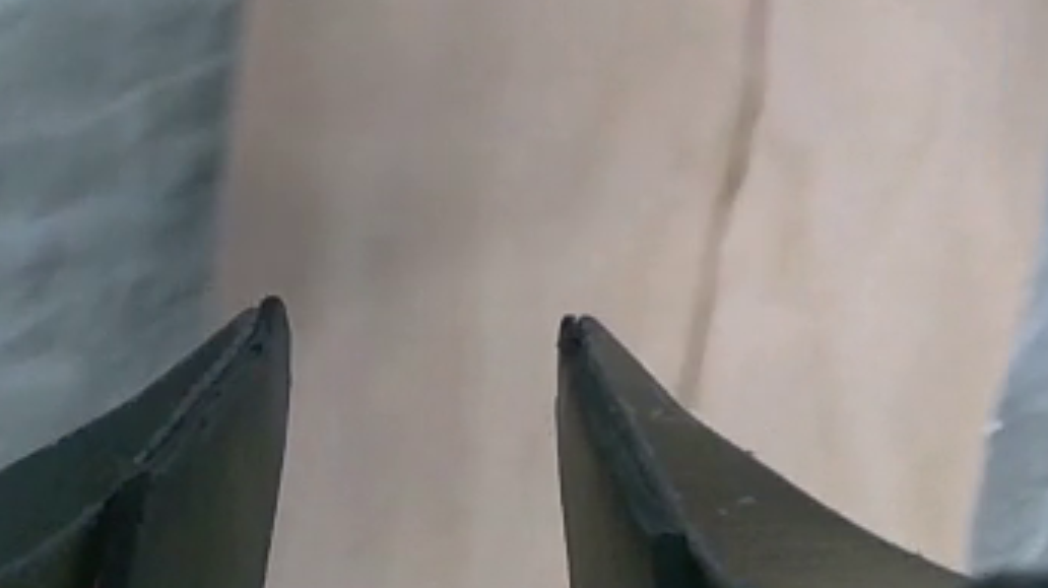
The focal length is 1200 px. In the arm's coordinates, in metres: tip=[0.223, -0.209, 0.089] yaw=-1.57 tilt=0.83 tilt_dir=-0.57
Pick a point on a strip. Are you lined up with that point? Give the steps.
Strip: at (412, 342)
Spot straight below the gripper: (209, 210)
Offset right in the image ≈ 0.042 m
Offset up in the image ≈ -0.032 m
Image right, in the arm's axes = (cos(yaw), sin(yaw)) = (cos(-1.57), sin(-1.57)) = (0.001, -1.000)
Image up, in the arm's axes = (-sin(yaw), cos(yaw)) = (1.000, 0.001)
Move = offset right × image right + offset up × image up = 0.042 × (0.001, -1.000) + (-0.032) × (1.000, 0.001) = (-0.032, -0.042) m
Target = tip + move = (0.223, -0.209) + (-0.032, -0.042) = (0.191, -0.251) m
Length of the move = √((-0.032)² + (-0.042)²) = 0.053 m
Lined up (within 0.02 m)? 0.053 ≥ 0.02, so no
